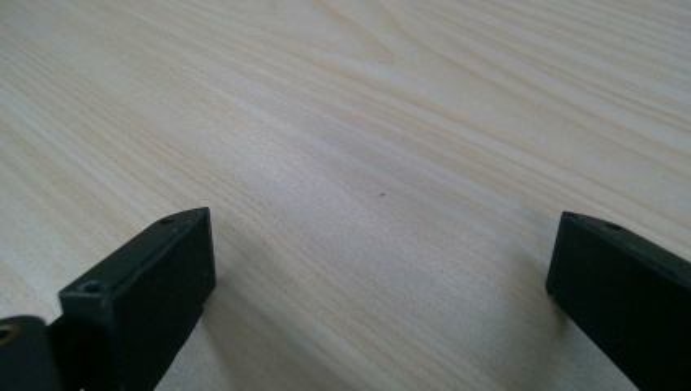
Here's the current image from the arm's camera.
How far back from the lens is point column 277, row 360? ~0.089 meters
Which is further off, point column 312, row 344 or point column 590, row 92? point column 590, row 92
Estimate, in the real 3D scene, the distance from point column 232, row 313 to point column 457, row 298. ~0.061 meters
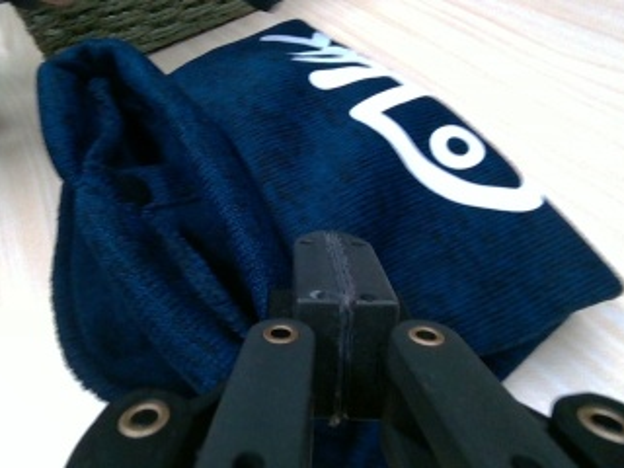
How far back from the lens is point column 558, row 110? ~0.239 meters
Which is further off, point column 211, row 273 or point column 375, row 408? point column 211, row 273
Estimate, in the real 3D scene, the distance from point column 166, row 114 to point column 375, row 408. ~0.110 meters
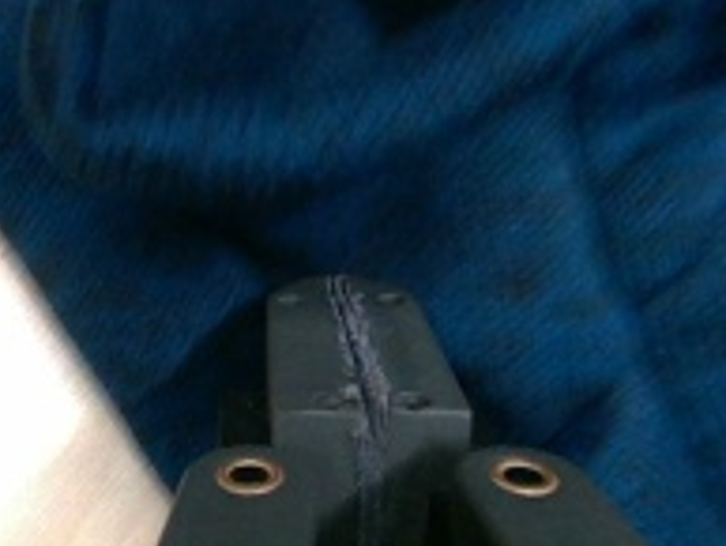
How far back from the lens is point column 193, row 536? ~0.063 meters
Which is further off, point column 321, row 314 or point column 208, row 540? point column 321, row 314
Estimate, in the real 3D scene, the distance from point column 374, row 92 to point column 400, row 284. ~0.024 meters
